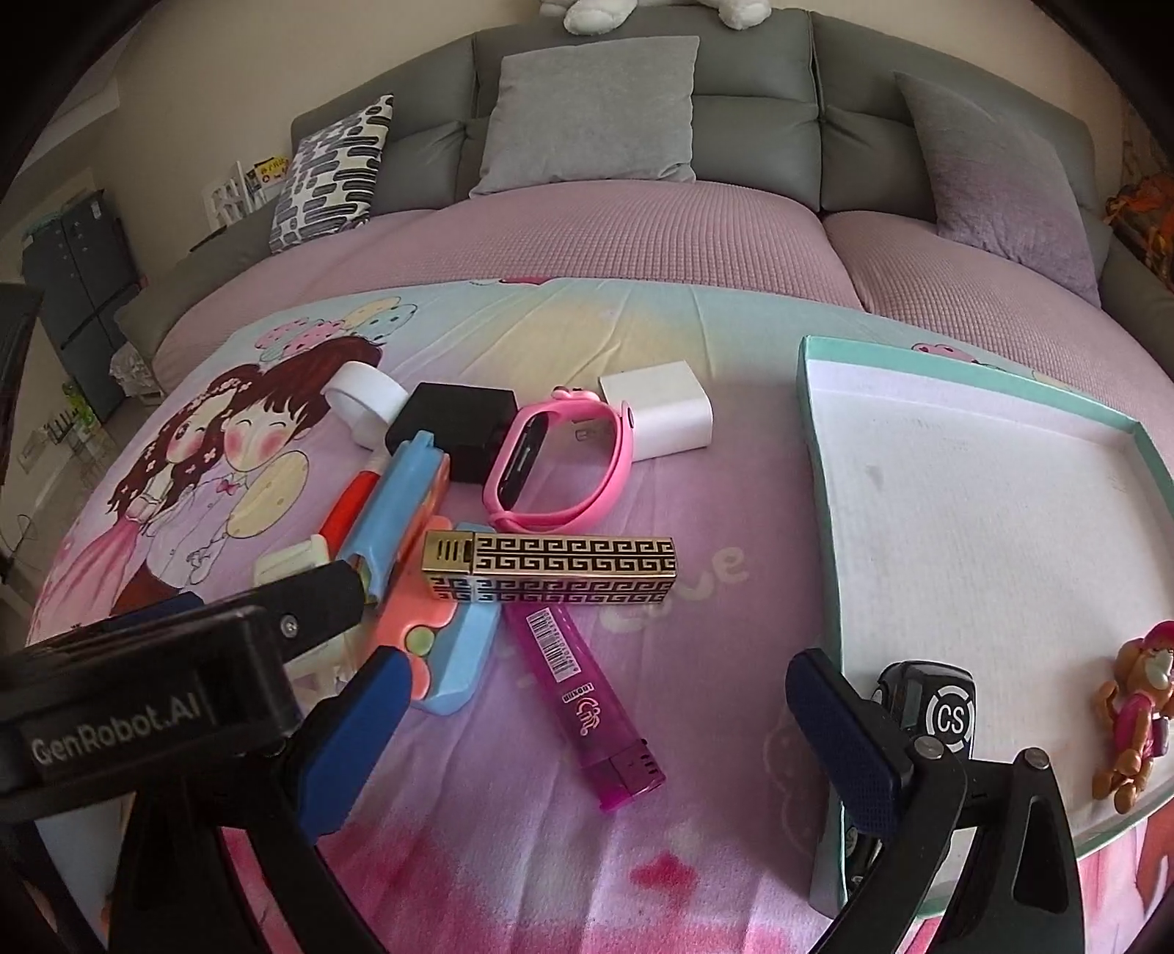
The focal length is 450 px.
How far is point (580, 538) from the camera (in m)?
0.142
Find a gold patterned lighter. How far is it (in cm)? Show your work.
Location: (475, 568)
Endpoints: (423, 564), (676, 573)
Apparent span = √((676 - 423)² + (573 - 564)²) = 253 px
Physical span ≈ 7.8 cm
Distance from the camera = focal length × physical span / apparent span = 450 × 7.8 / 253 = 13.9 cm
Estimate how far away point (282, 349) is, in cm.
32.7
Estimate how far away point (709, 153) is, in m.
0.597
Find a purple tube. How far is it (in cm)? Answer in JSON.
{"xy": [621, 770], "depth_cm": 11.1}
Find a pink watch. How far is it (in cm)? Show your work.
Location: (569, 402)
Endpoints: (503, 442), (621, 491)
Apparent span = √((621 - 503)² + (491 - 442)²) = 128 px
Physical span ≈ 4.9 cm
Distance from the camera = focal length × physical span / apparent span = 450 × 4.9 / 128 = 17.2 cm
